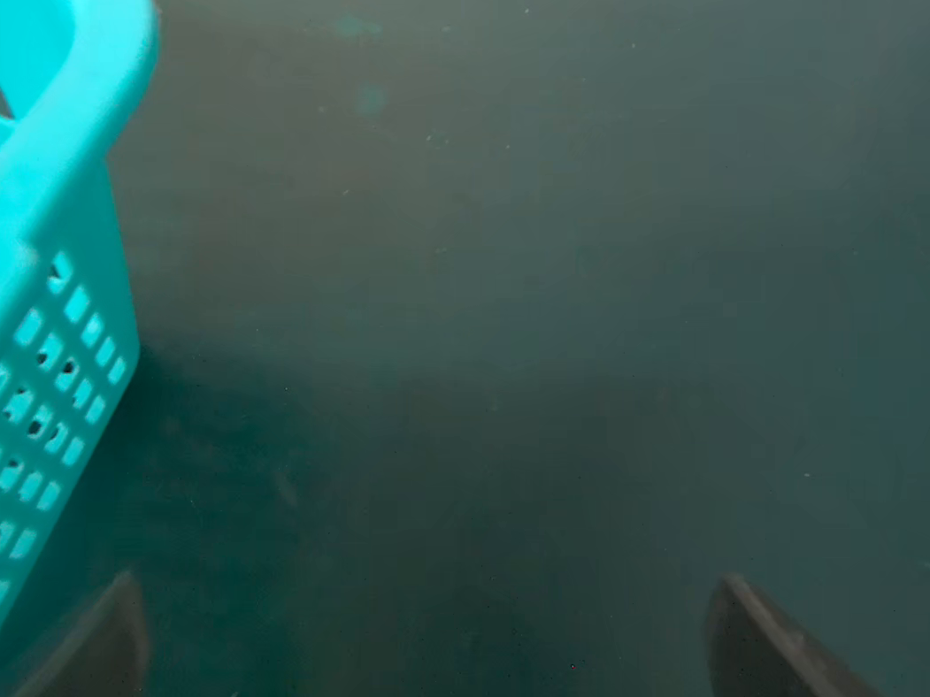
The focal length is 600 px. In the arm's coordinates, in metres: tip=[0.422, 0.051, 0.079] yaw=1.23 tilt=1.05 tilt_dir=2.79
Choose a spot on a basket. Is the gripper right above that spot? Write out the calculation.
Basket: pixel (91, 13)
Where the gripper would land: (397, 657)
Error right in the picture ≈ -0.063 m
Error up in the picture ≈ 0.096 m
Picture right, in the arm's axes = (cos(yaw), sin(yaw)) = (cos(1.23), sin(1.23)) = (0.334, 0.942)
Picture up, in the arm's axes = (-sin(yaw), cos(yaw)) = (-0.942, 0.334)
Move = error right × picture right + error up × picture up = -0.063 × (0.334, 0.942) + 0.096 × (-0.942, 0.334) = (-0.111, -0.027) m
Goal = tip + move = (0.422, 0.051) + (-0.111, -0.027) = (0.311, 0.024) m
Distance to move = √((-0.111)² + (-0.027)²) = 0.114 m
Lined up (within 0.02 m)? 0.114 ≥ 0.02, so no
